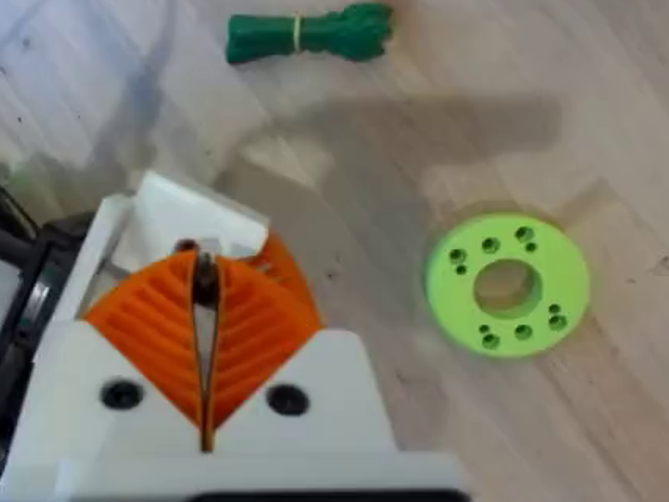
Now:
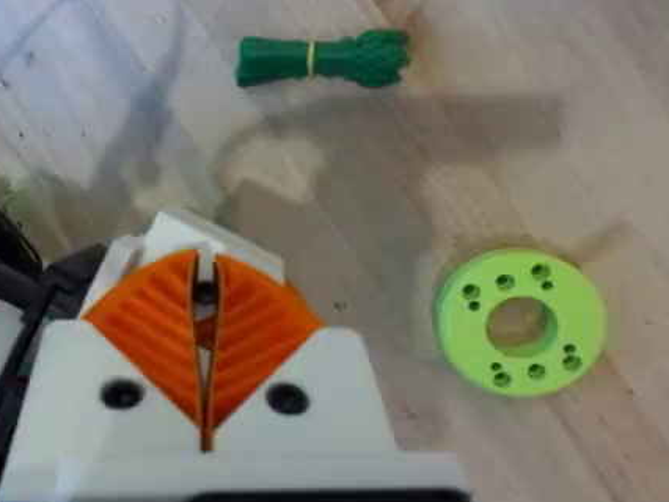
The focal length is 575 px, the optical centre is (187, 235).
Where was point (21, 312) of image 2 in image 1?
[19, 270]
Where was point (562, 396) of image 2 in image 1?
[550, 355]
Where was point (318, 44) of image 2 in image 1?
[303, 19]
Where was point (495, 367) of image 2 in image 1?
[483, 330]
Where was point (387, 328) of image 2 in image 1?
[379, 296]
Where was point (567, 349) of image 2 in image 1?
[552, 309]
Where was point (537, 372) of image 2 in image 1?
[525, 333]
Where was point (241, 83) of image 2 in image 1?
[230, 61]
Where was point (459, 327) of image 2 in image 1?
[447, 291]
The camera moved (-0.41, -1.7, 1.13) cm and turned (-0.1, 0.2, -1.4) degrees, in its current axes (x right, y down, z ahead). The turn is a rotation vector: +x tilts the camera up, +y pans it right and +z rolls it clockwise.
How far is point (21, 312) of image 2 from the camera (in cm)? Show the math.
Same point in image 1: (19, 270)
Lens distortion: small
Without the rotation = (19, 270) rotated by (0.1, -0.2, 1.4) degrees = (16, 265)
Disparity in y = 265 - 312 = -47 px
Pixels from centre = 265 - 235 = 30 px
Depth = (focal length × move down - pixels from centre × move ahead) / disparity = (575 × (-1.7) - 30 × 1.13) / (-47) = (-977.5 - 33.9) / (-47) = -1011.4 / (-47) = 21.5 cm
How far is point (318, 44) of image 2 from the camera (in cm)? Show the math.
Same point in image 1: (303, 19)
Lens distortion: small
Without the rotation = (303, 19) rotated by (0.1, -0.2, 1.4) degrees = (306, 21)
Disparity in y = 21 - 44 = -23 px
Pixels from centre = 21 - 235 = -214 px
Depth = (focal length × move down - pixels from centre × move ahead) / disparity = (575 × (-1.7) - (-214) × 1.13) / (-23) = (-977.5 - (-241.82)) / (-23) = -735.68 / (-23) = 32.0 cm
